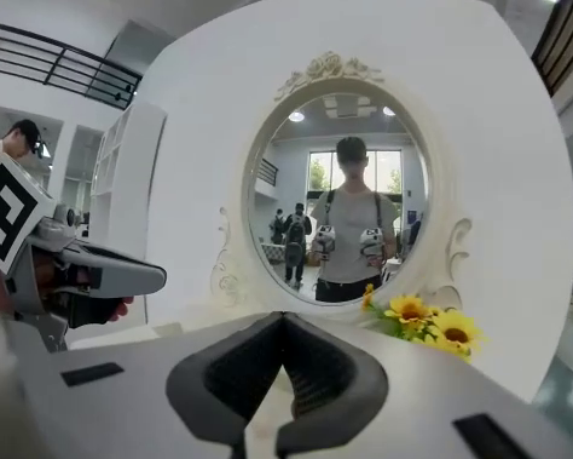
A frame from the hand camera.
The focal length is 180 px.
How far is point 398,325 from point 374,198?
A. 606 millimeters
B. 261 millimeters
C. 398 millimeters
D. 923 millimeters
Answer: B. 261 millimeters
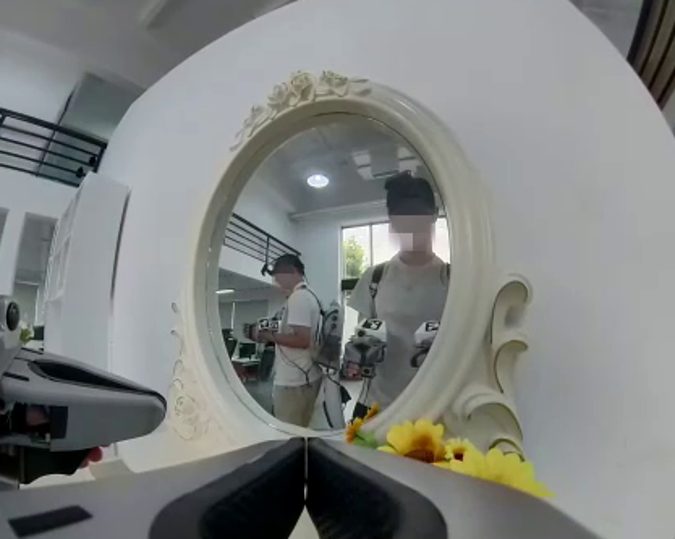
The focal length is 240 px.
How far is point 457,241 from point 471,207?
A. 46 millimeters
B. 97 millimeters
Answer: A. 46 millimeters
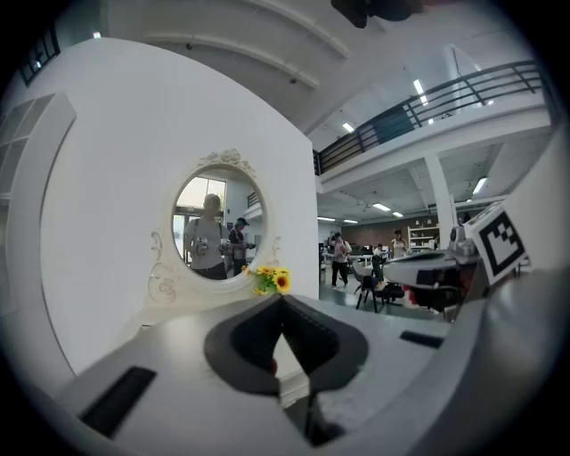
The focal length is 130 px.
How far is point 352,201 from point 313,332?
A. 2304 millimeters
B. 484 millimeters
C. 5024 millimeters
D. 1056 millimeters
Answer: C. 5024 millimeters
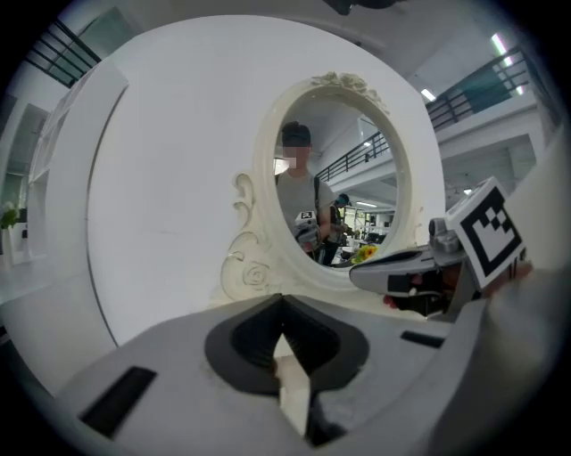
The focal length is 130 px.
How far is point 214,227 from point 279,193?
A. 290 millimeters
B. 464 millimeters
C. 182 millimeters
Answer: C. 182 millimeters
